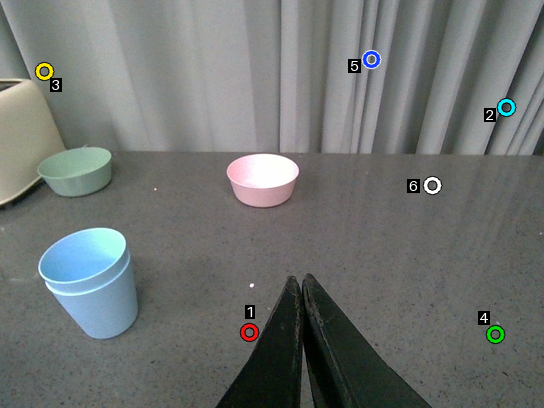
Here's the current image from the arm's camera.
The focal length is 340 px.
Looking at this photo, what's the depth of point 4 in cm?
35.1cm
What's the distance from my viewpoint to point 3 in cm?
64.8cm
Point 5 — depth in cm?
61.1cm
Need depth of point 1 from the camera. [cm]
35.4cm
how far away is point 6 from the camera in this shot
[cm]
61.0cm
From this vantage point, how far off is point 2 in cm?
66.0cm
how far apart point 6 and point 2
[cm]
23.8cm
